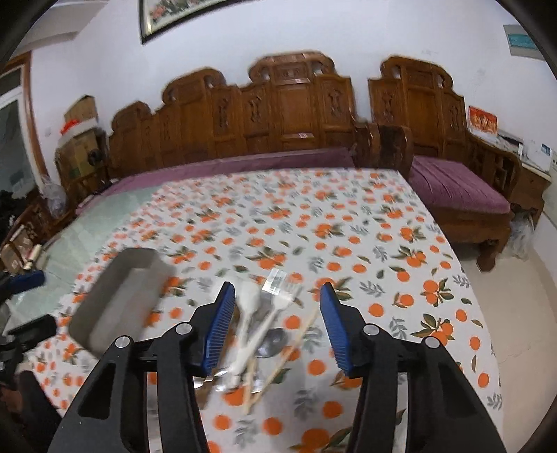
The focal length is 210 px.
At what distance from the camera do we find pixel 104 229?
0.550m

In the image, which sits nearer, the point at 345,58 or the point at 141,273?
the point at 141,273

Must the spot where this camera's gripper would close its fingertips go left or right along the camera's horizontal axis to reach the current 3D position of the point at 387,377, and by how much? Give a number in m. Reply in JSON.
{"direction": "right", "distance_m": 0.033}

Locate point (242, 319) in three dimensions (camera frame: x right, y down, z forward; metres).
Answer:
(-0.043, 0.102, 0.245)

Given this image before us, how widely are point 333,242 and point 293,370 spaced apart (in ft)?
0.739

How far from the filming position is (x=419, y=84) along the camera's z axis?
837mm

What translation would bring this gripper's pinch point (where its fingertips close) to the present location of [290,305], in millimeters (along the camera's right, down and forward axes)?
(17, 57, 144)

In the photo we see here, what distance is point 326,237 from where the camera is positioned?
377 millimetres

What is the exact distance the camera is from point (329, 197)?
49.1cm

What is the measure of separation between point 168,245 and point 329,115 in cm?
111.3

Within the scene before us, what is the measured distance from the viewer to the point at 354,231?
0.380 metres

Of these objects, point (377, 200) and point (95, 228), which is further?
point (95, 228)

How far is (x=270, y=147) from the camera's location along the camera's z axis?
122.9 centimetres

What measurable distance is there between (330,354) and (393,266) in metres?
0.173

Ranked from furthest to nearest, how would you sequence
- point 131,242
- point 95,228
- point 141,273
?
point 95,228, point 131,242, point 141,273

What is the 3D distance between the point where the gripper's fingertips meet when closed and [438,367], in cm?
9.9

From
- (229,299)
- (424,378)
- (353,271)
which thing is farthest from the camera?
(353,271)

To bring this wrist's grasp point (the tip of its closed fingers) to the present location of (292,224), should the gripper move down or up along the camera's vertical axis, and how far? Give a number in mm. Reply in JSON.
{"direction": "up", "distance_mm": 57}

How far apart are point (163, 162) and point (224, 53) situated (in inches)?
36.42

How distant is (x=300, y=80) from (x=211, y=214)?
3.470 ft

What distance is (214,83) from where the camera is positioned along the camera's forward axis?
112.2 centimetres

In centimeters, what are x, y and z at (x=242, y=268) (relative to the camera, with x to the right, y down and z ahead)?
(-5.7, 5.4, 34.1)

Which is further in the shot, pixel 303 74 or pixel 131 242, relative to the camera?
pixel 303 74

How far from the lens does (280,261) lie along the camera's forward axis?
1.123ft

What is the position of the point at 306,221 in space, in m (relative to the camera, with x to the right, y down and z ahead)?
(0.057, -0.027, 0.422)

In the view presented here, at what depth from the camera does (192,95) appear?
1.172 m

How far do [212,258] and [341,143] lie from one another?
1.070 metres
